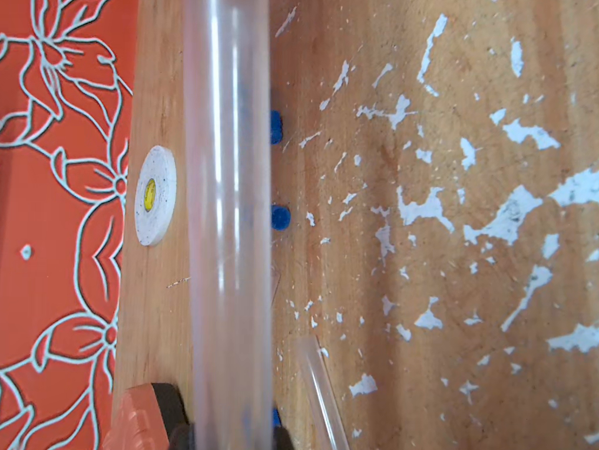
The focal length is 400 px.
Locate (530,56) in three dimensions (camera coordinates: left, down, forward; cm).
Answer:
(-9.3, -6.5, 17.9)

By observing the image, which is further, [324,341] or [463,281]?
[324,341]

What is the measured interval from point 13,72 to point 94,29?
16.3cm

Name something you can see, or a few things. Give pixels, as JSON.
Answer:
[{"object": "clear test tube", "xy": [222, 187]}]

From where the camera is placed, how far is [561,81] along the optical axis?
0.170 m

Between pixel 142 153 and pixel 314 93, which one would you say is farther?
pixel 142 153

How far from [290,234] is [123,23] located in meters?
0.634

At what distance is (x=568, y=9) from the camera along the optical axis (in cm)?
17.1

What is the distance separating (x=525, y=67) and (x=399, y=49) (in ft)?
0.227

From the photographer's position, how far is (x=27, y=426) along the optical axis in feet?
1.683

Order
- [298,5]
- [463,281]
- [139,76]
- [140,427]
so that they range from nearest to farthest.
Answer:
[463,281]
[298,5]
[140,427]
[139,76]

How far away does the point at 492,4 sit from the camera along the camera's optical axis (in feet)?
0.634

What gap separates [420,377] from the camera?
7.88 inches

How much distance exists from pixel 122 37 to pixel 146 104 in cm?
21.1

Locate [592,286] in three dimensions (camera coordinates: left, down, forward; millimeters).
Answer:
(-101, 20, 156)

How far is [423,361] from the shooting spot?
200 mm

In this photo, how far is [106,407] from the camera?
58.6cm

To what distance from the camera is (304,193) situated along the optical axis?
27.8cm
